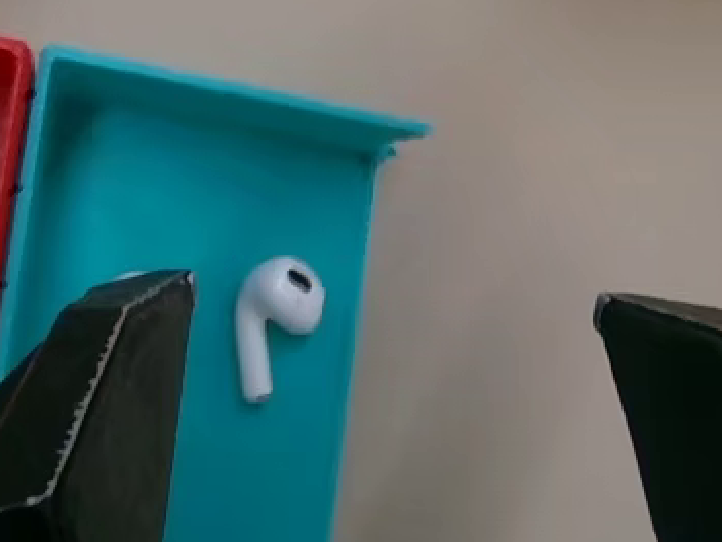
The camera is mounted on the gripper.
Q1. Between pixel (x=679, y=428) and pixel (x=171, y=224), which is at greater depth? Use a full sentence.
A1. For pixel (x=679, y=428) versus pixel (x=171, y=224), the deeper object is pixel (x=171, y=224).

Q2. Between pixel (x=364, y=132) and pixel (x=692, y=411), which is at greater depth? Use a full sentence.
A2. For pixel (x=364, y=132) versus pixel (x=692, y=411), the deeper object is pixel (x=364, y=132).

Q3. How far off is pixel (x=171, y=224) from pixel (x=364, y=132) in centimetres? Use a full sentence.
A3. The real-world distance between pixel (x=364, y=132) and pixel (x=171, y=224) is approximately 4 centimeters.

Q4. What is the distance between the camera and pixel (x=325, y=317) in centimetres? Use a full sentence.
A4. Relative to the camera, pixel (x=325, y=317) sits at a depth of 17 centimeters.

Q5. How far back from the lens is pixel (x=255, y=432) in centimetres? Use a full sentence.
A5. The range from the camera to pixel (x=255, y=432) is 17 centimeters.

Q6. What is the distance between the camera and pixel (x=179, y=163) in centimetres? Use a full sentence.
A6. Looking through the camera, pixel (x=179, y=163) is about 16 centimeters away.

